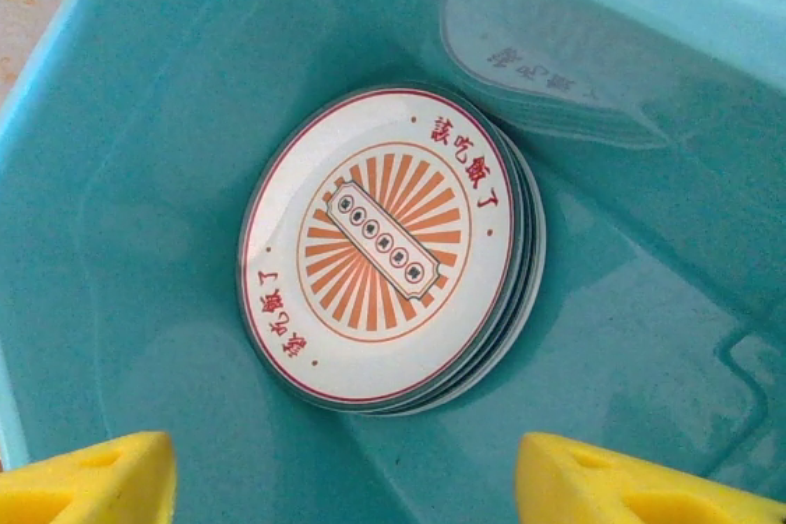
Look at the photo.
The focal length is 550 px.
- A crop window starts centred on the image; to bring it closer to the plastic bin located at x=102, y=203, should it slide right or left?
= left
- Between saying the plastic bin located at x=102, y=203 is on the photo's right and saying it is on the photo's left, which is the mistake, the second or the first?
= the first
